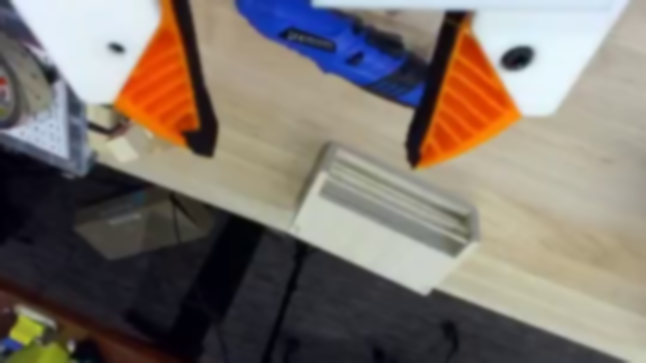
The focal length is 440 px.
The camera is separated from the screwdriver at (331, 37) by 36.7 cm.
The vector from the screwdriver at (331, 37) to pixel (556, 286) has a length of 41.4 cm.
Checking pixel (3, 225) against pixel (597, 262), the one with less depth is pixel (597, 262).
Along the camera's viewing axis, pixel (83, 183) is 200.2 cm out.
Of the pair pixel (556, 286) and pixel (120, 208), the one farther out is pixel (120, 208).
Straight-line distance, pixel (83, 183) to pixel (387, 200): 191.2 cm.
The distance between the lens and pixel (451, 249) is 48.1 cm.
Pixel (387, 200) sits 48.4 cm from the camera.
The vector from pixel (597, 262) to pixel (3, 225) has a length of 259.9 cm.
